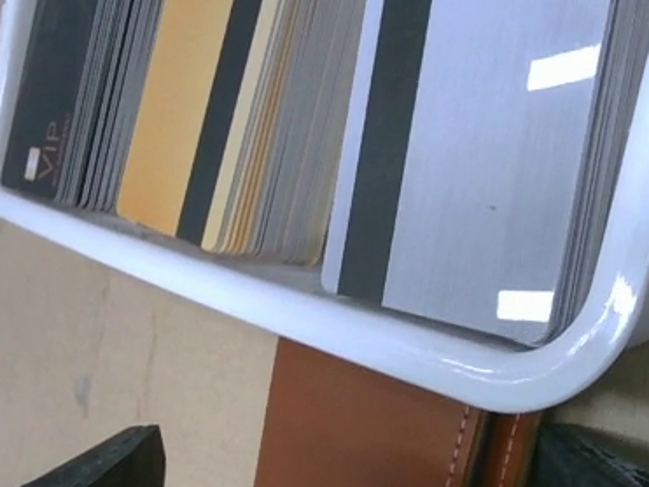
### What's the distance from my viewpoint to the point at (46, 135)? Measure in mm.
267 mm.

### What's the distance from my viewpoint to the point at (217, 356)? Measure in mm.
240 mm.

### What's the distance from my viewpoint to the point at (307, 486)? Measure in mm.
171 mm.

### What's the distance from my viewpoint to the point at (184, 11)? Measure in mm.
212 mm.

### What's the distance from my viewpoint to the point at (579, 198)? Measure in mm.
112 mm.

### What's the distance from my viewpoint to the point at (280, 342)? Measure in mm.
186 mm.

